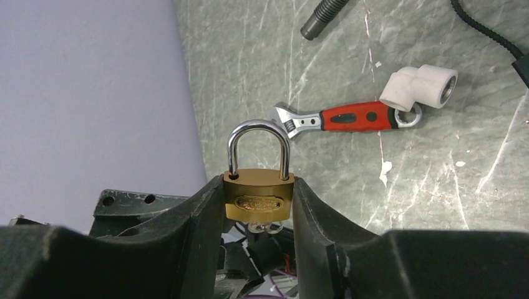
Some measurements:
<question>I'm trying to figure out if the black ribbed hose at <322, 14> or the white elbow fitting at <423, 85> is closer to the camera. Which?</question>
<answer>Closer: the white elbow fitting</answer>
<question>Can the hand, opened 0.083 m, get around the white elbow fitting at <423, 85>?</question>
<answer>Yes.</answer>
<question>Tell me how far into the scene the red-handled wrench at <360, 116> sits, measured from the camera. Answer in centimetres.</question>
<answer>The red-handled wrench at <360, 116> sits about 33.8 cm away.</answer>
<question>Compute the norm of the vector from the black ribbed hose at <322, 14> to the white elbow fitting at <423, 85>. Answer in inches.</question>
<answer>Best guess: 6.4 in.</answer>
